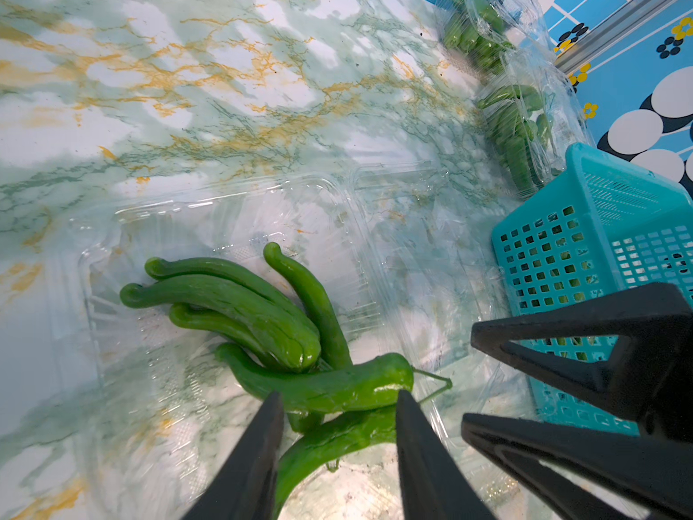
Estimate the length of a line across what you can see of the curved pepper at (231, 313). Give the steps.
Actual span ~ 9.3 cm
Endpoints: (154, 283), (319, 349)
Span in the image = sqrt((319 - 154)**2 + (349 - 283)**2) = 178 px
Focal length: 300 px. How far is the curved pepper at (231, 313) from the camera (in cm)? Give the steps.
Distance from the camera = focal length * actual span / span in the image = 300 * 9.3 / 178 = 15.7 cm
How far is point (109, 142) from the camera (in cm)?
17.4
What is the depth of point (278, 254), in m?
0.196
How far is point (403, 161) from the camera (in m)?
0.300
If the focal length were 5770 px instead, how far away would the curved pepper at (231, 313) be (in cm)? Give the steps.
Distance from the camera = focal length * actual span / span in the image = 5770 * 9.3 / 178 = 301.5 cm
